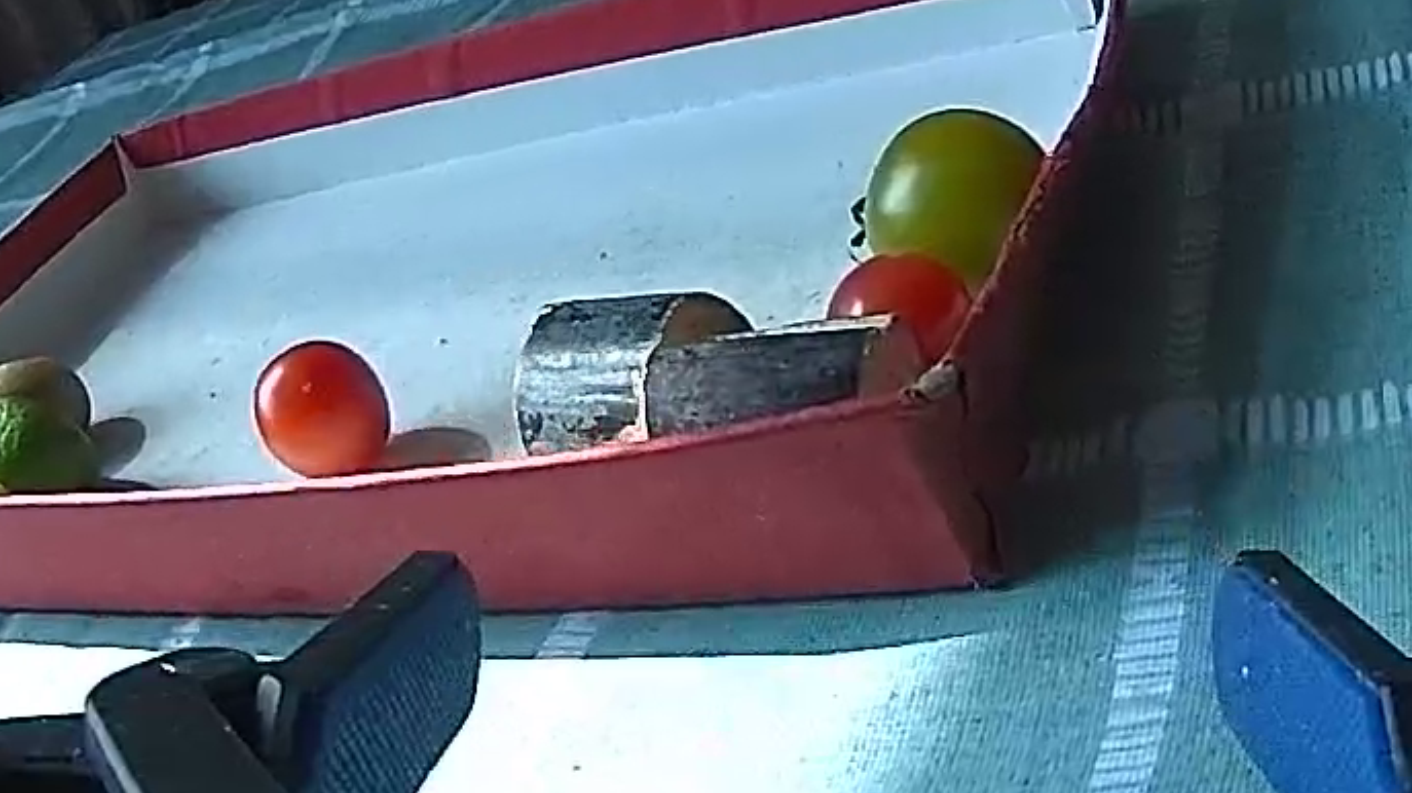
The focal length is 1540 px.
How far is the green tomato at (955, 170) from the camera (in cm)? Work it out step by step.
Real size ≈ 2.8 cm
Edge pixels: (917, 252), (984, 111)
Apparent size = √((984 − 917)² + (252 − 111)²) = 156 px
Depth = focal length × real size ÷ apparent size = 1540 × 2.8 ÷ 156 = 27.6 cm
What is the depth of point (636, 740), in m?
0.206
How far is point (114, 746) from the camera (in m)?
0.078
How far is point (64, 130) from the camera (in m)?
0.663
